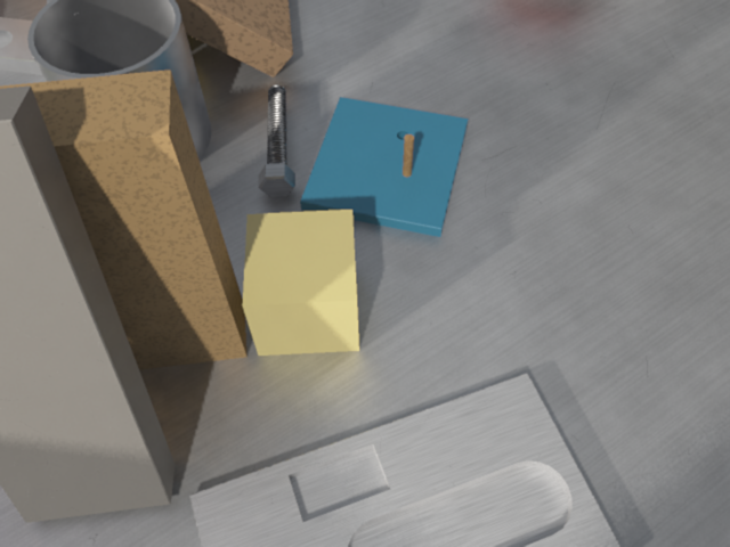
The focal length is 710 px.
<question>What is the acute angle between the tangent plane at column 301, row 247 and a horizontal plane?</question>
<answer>0 deg</answer>
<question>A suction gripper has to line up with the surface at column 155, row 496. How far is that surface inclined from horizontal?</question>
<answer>73 deg</answer>
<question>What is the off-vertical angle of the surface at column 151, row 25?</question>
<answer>0 deg</answer>
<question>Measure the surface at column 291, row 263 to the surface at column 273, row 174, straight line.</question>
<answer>91 millimeters</answer>
